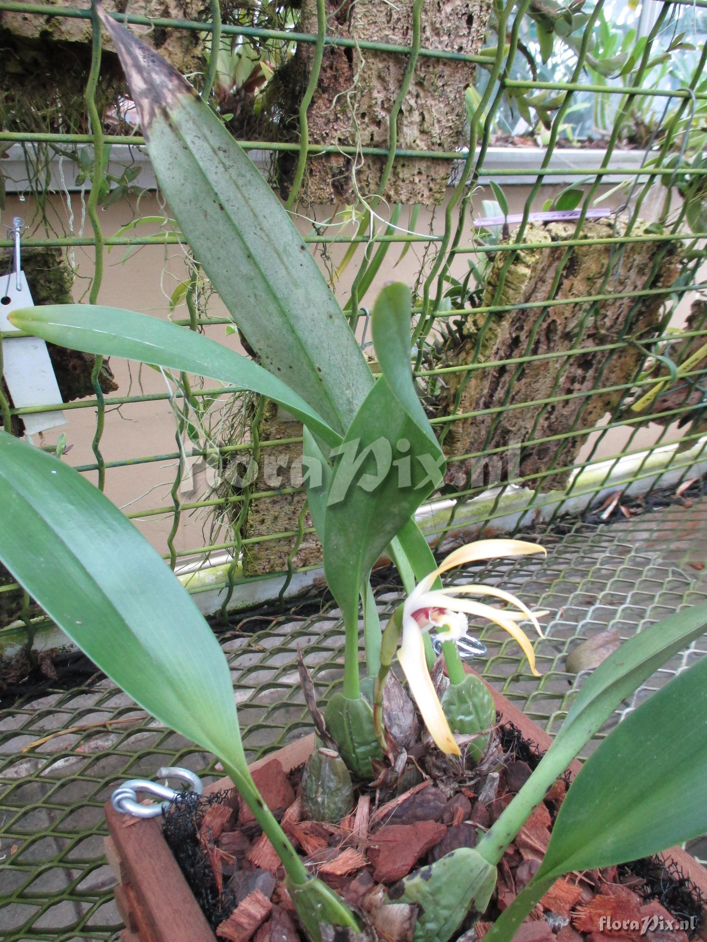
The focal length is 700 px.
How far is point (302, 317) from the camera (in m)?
0.304
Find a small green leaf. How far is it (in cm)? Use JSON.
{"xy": [383, 453], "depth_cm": 23.7}
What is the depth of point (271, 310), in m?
0.301
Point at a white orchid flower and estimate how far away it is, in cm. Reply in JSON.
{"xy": [456, 625], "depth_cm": 24.8}
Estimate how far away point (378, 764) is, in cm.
32.2
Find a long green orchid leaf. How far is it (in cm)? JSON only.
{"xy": [246, 241], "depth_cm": 29.7}
